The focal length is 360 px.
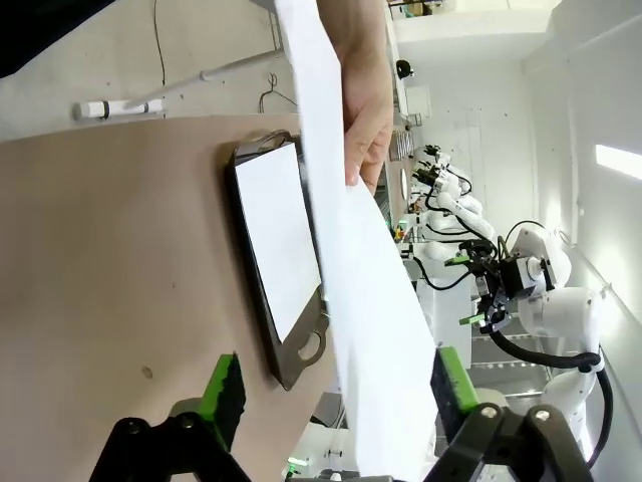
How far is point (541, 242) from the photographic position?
51.1 cm

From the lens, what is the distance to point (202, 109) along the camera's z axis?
1.748 m

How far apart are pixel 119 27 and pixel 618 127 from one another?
3257mm

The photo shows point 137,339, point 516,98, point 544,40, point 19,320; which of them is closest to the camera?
point 19,320

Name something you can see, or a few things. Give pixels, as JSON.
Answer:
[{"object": "sheet", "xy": [346, 242]}]

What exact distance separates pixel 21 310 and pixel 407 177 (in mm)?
2543

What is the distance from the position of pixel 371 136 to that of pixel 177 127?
237 millimetres

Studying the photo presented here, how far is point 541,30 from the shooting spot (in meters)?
2.664

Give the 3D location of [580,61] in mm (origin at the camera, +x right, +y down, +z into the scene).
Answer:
(2310, -1617, 2315)

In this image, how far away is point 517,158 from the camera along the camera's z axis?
409.1 cm

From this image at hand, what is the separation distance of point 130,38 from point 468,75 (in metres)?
3.977

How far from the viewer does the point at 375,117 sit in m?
0.263

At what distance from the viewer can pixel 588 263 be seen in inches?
116.32

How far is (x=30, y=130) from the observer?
86.3cm

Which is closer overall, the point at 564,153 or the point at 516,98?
the point at 564,153

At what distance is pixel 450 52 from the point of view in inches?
137.14

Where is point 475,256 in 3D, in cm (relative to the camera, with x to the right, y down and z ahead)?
(25.2, 2.0, 54.9)

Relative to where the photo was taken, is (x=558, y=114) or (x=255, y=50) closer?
(x=255, y=50)
